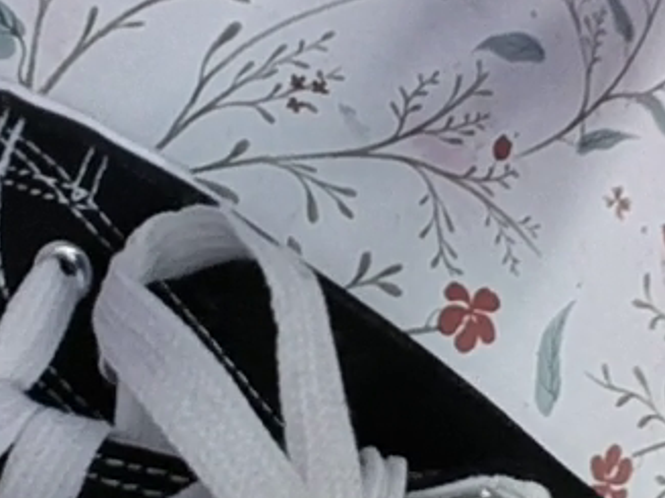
Q1. In this picture, how far from the camera is the spot at pixel (x=194, y=64) (centimetres)?
A1. The spot at pixel (x=194, y=64) lies at roughly 15.0 centimetres from the camera.

Q2. Quick one: depth of the spot at pixel (x=468, y=417) (centimetres)?
A2. The camera is separated from the spot at pixel (x=468, y=417) by 12.7 centimetres.

Q3. how far away is the spot at pixel (x=55, y=222) from the camera in this shot
Give it in centimetres.
A3. The spot at pixel (x=55, y=222) lies at roughly 9.7 centimetres from the camera.

Q4. How far away from the viewer does the spot at pixel (x=297, y=423) sit (centimetres)?
A4. The distance between the lens and the spot at pixel (x=297, y=423) is 8.0 centimetres.

Q5. What is the distance between the camera and the spot at pixel (x=627, y=423) (centimetres)?
A5. Looking through the camera, the spot at pixel (x=627, y=423) is about 17.9 centimetres away.

Q6. From the camera, how far is the spot at pixel (x=466, y=433) (centimetres)?
A6. The z-distance from the camera to the spot at pixel (x=466, y=433) is 12.5 centimetres.

Q7. Tell me the distance from the viewpoint to the spot at pixel (x=159, y=27). Give it in centimetres.
A7. Seen from the camera, the spot at pixel (x=159, y=27) lies at a depth of 14.8 centimetres.

